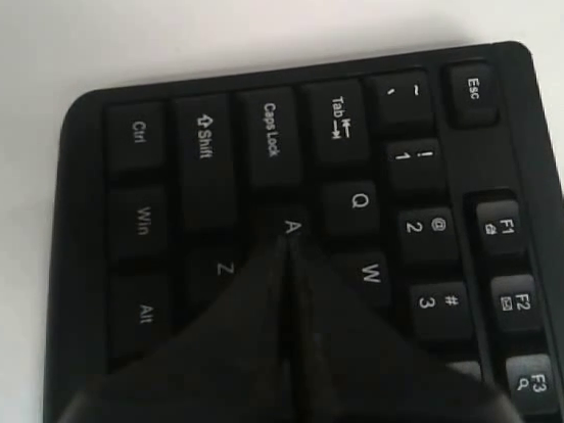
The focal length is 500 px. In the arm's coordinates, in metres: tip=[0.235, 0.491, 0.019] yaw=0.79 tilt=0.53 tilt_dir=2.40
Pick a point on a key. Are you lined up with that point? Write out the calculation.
Key: at (292, 224)
Spot straight below the gripper: (286, 289)
Offset right in the image ≈ 0.001 m
Offset up in the image ≈ 0.018 m
Image right, in the arm's axes = (cos(yaw), sin(yaw)) = (cos(0.79), sin(0.79)) = (0.704, 0.710)
Image up, in the arm's axes = (-sin(yaw), cos(yaw)) = (-0.710, 0.704)
Move = offset right × image right + offset up × image up = 0.001 × (0.704, 0.710) + 0.018 × (-0.710, 0.704) = (-0.012, 0.013) m
Goal = tip + move = (0.235, 0.491) + (-0.012, 0.013) = (0.223, 0.504) m
Distance to move = √((-0.012)² + 0.013²) = 0.018 m
Lined up (within 0.02 m)? 0.018 < 0.02, so yes
